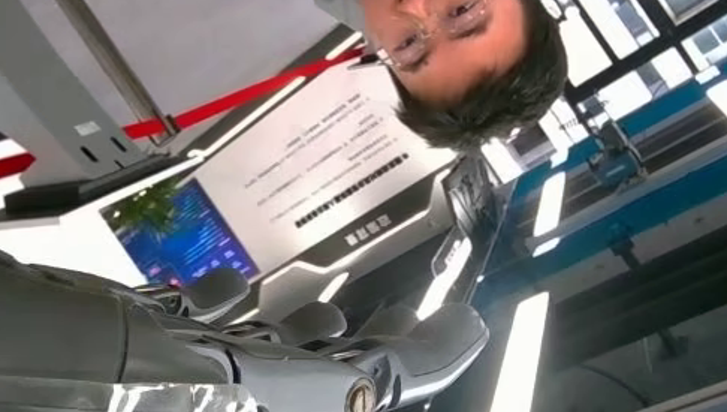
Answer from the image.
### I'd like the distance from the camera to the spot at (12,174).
About 143.4 centimetres

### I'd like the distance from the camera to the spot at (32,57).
About 143.8 centimetres

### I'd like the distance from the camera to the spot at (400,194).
About 730.9 centimetres

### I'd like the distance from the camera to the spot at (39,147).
About 138.4 centimetres

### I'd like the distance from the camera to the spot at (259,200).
About 750.3 centimetres

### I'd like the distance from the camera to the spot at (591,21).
About 685.1 centimetres

